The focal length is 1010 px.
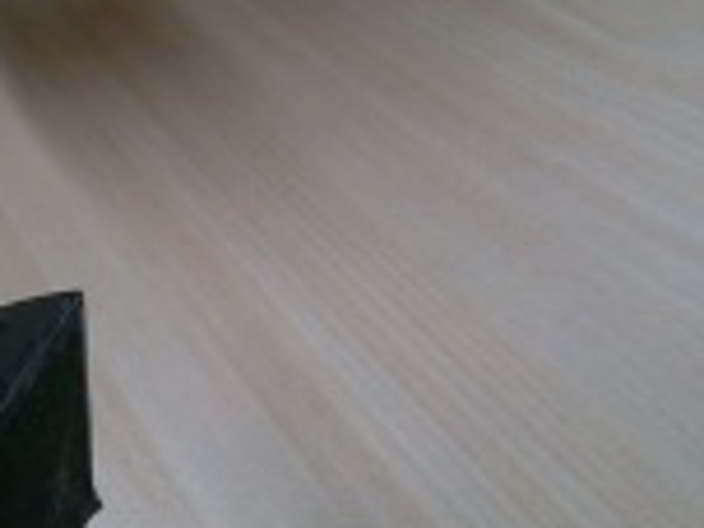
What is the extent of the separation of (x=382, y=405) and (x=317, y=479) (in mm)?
17

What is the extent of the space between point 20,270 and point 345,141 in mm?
75

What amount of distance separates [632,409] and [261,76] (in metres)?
0.122

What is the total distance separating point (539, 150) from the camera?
0.196 m

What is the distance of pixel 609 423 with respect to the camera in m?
0.155

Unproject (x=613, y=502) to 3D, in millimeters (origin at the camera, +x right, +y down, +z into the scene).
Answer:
(38, 35, 147)

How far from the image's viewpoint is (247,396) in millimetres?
178

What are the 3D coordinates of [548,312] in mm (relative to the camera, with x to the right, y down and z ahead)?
(33, 8, 171)

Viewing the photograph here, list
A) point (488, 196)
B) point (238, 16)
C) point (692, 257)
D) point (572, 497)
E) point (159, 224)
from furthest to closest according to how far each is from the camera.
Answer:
point (238, 16)
point (159, 224)
point (488, 196)
point (692, 257)
point (572, 497)

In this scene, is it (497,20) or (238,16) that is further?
(238,16)

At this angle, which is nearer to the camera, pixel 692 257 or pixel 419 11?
pixel 692 257

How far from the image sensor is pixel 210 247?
204 mm

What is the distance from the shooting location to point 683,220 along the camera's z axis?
176mm

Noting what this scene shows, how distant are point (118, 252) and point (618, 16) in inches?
4.57

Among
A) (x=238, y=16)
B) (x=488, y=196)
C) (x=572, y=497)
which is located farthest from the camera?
(x=238, y=16)

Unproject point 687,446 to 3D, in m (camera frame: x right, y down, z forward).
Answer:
(0.049, 0.027, 0.150)

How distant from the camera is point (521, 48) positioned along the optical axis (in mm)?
216

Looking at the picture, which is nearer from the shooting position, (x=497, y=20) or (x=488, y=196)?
(x=488, y=196)

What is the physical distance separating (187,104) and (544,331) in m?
0.109

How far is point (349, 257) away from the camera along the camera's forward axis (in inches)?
7.57

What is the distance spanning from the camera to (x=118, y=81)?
25.1 cm

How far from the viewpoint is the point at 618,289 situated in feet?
0.559

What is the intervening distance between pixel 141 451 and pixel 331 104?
0.088 m
